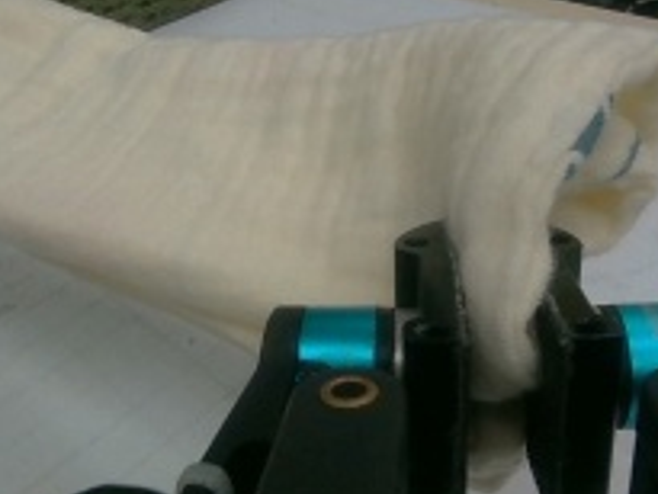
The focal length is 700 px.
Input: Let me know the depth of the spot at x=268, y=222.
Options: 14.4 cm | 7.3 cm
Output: 14.4 cm
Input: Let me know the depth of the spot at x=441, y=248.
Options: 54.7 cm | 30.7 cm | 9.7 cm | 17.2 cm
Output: 9.7 cm
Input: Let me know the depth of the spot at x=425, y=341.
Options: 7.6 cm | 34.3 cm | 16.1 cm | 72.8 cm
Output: 7.6 cm
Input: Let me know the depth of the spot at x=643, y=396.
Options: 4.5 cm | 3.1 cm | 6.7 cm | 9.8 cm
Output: 6.7 cm
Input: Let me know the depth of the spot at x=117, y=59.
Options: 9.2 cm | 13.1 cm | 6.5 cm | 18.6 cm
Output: 18.6 cm
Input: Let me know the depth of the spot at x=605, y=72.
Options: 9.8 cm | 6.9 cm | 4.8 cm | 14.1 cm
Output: 9.8 cm
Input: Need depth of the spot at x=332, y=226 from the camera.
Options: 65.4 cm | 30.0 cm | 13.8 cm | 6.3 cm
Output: 13.8 cm
